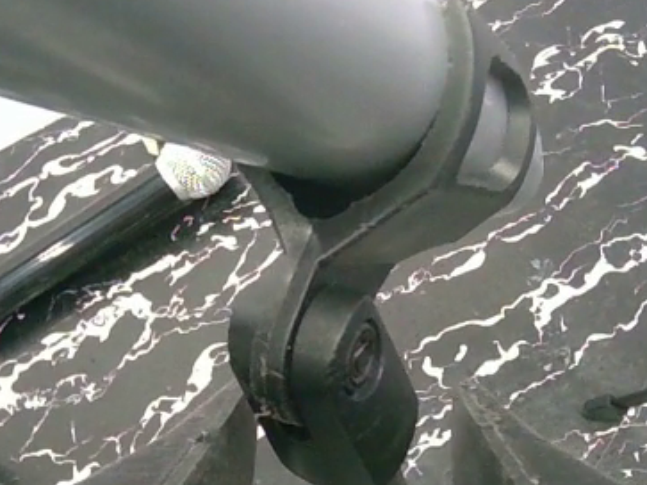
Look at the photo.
hey which is further back, the surface at x=8, y=316 or the surface at x=533, y=271
surface at x=8, y=316
Range to the surface at x=202, y=428, in inches? Number only.
4.4
What's the distance to the surface at x=398, y=189 from the camera position, in inches? Number only.
3.6
How far is it from the surface at x=357, y=430 over to the surface at x=583, y=172, in inches? Number only.
16.3
